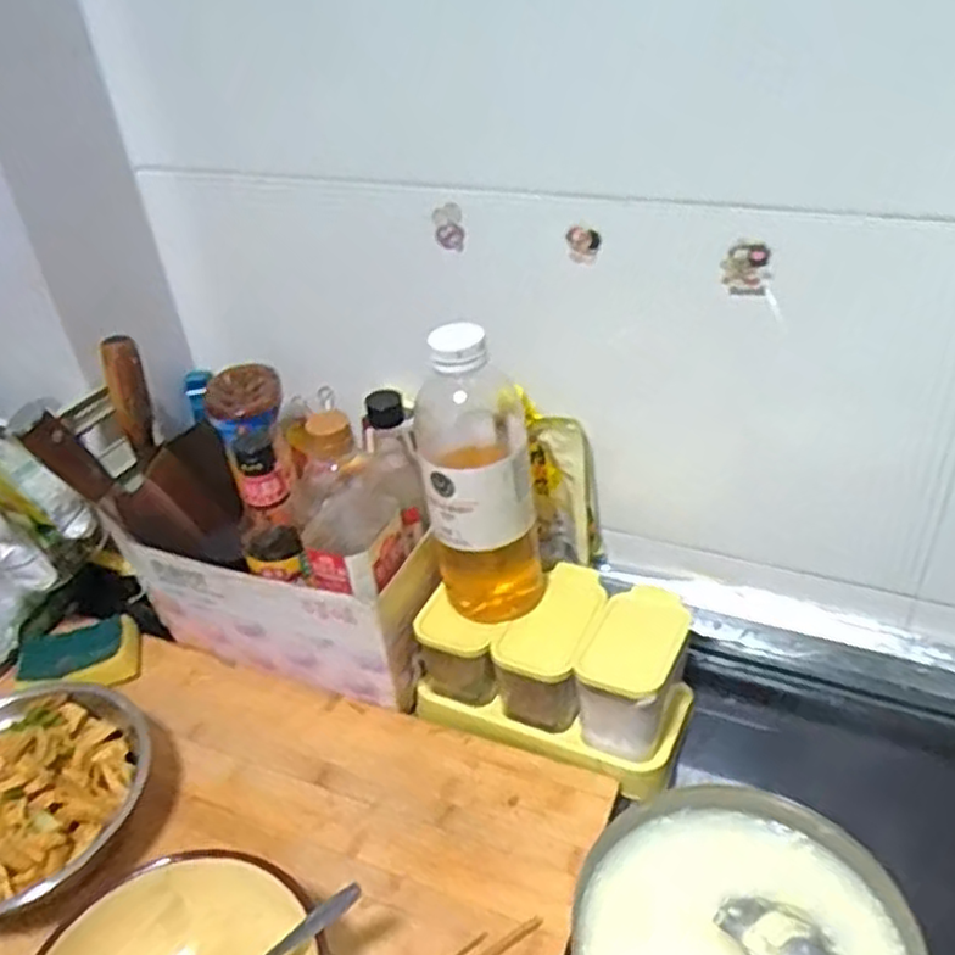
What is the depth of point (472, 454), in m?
0.613
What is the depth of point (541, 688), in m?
0.656
